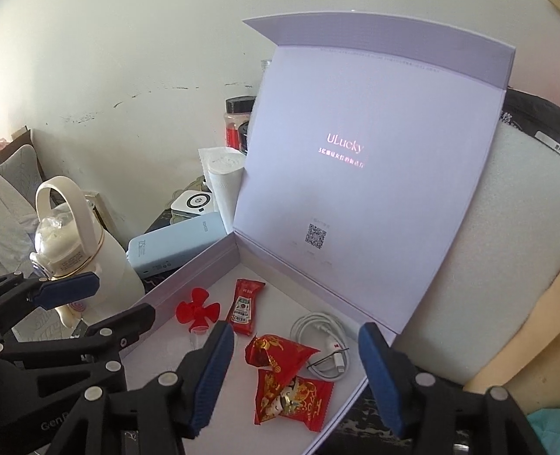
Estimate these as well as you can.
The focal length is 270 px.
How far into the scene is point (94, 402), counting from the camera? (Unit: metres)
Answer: 0.053 m
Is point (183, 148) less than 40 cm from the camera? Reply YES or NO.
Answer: NO
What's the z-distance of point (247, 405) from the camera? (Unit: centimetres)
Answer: 21.7 cm
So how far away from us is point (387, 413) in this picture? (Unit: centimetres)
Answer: 6.6 cm
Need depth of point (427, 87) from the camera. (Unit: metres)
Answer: 0.162 m
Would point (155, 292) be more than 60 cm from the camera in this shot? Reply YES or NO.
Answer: NO
